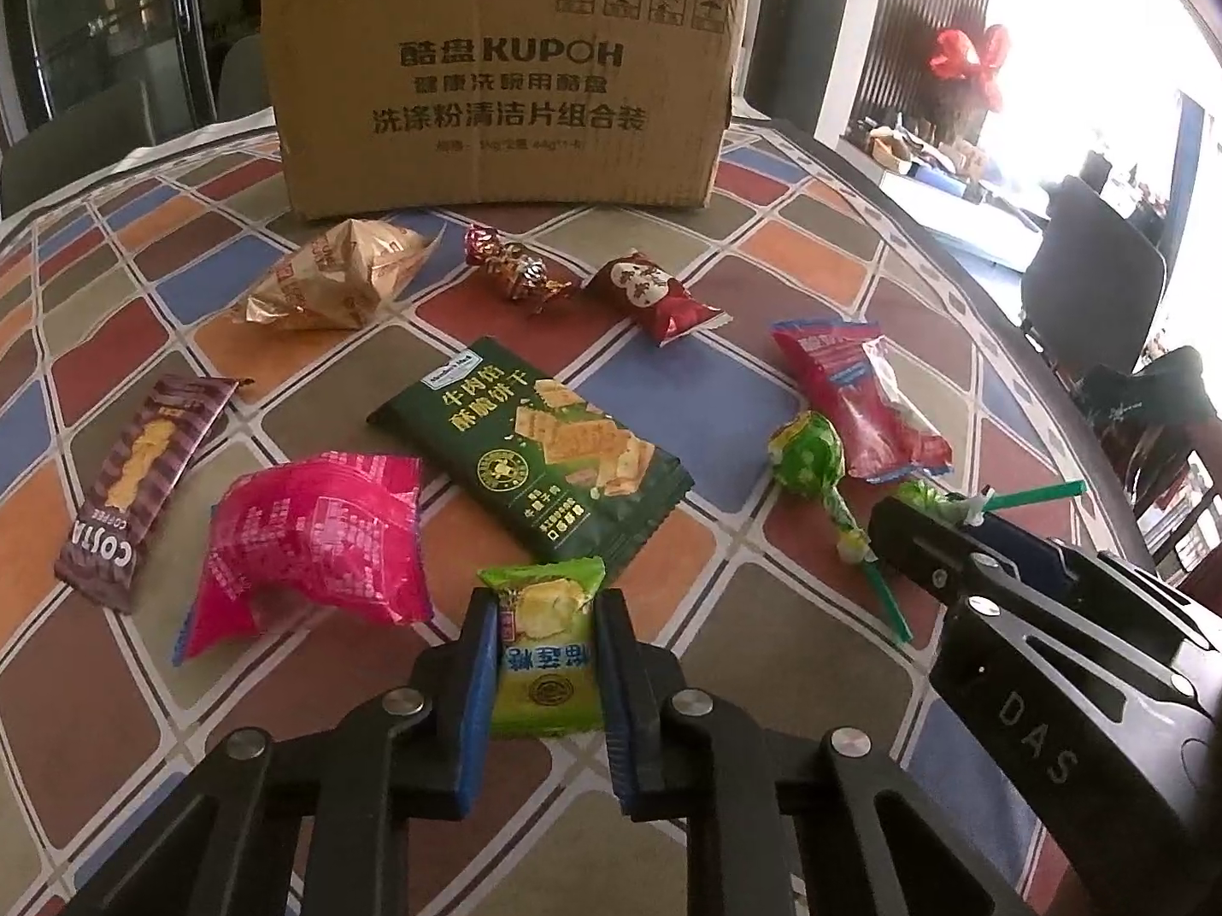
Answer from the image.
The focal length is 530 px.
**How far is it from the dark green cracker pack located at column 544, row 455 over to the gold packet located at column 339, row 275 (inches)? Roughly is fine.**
4

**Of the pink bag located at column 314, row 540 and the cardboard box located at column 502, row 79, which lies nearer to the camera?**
pink bag

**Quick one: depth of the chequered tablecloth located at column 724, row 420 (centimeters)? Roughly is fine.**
17

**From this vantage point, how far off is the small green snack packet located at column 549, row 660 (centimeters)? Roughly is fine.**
11

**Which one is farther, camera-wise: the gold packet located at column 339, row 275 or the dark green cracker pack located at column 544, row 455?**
gold packet

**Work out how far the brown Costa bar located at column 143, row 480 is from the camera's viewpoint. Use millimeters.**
136

